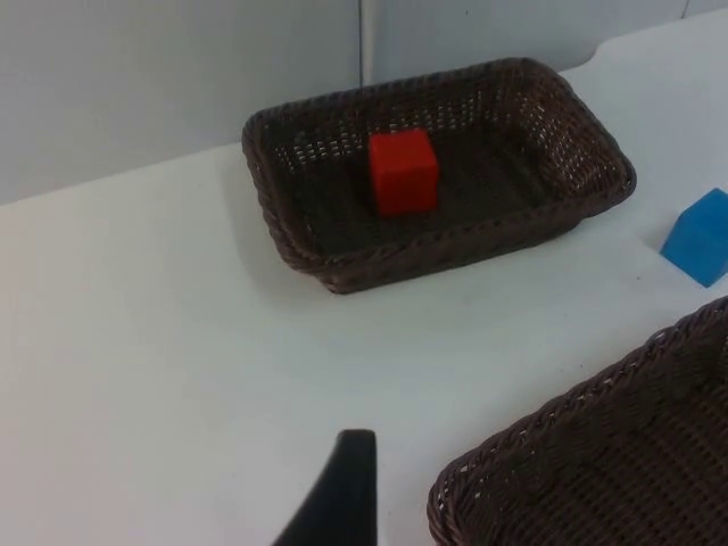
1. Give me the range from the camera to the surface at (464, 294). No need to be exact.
57 centimetres
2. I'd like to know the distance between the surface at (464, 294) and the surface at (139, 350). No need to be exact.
26 centimetres
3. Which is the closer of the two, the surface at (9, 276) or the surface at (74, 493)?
the surface at (74, 493)
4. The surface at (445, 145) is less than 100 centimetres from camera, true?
yes
